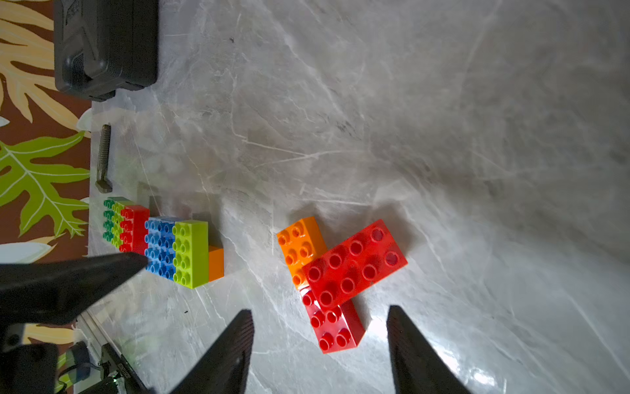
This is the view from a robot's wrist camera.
### Under the rule 'ignore the green brick located at x=189, y=230 unless it is the nearer of it and the red block located at x=366, y=257 to the lens', is the green brick located at x=189, y=230 ignored?
1) yes
2) no
1

### If I widen the canvas only on the side where the green brick located at x=189, y=230 lies relative to the gripper, do I extend the left or right edge?
1) left
2) right
1

### If the green brick located at x=189, y=230 and the red block located at x=366, y=257 swapped places, would the green brick located at x=189, y=230 end up farther from the camera than it is now?
1) no
2) yes
1

### Would a coin placed midway between the red block located at x=366, y=257 and the green brick located at x=189, y=230 be on the left of the green brick located at x=189, y=230 in the photo?
1) yes
2) no
2

